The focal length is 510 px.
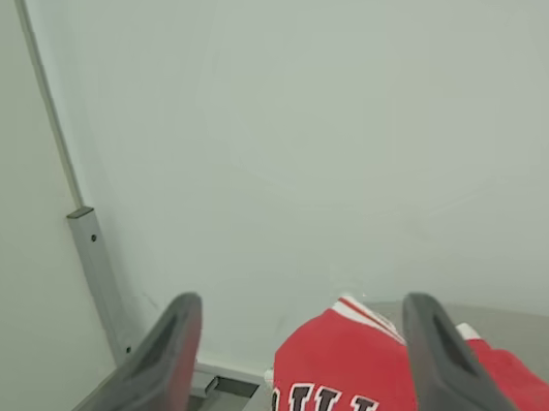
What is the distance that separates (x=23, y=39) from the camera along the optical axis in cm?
70.1

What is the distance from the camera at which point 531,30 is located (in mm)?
503

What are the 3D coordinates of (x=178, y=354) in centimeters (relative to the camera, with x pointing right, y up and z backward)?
(-1.7, -2.6, -8.6)

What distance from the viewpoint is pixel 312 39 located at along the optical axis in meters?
0.598

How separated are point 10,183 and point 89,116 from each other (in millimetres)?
154

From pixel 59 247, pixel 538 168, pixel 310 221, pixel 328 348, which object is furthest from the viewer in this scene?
pixel 59 247

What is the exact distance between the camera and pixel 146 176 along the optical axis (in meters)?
0.776

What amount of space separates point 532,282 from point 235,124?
16.54 inches

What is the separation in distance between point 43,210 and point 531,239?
0.653 metres

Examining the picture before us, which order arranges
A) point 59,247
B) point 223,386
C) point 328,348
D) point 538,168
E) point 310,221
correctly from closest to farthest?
point 328,348 → point 538,168 → point 310,221 → point 59,247 → point 223,386

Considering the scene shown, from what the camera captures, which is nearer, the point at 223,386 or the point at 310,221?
the point at 310,221

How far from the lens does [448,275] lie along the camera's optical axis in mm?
626

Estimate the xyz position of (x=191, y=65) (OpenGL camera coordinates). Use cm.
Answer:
(-10.6, 17.9, -67.6)

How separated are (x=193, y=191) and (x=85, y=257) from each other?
21.2cm

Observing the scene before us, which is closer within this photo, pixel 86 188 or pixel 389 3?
pixel 389 3

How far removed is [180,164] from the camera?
0.740m

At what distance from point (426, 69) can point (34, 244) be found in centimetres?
57.3

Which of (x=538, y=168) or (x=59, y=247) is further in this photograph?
(x=59, y=247)

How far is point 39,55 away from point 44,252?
28.4cm

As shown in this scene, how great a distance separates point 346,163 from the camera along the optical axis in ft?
2.076

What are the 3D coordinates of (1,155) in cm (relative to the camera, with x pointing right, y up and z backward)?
(-35.8, 6.5, -68.2)

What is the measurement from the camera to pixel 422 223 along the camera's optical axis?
2.027 feet

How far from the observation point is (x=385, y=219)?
636 mm
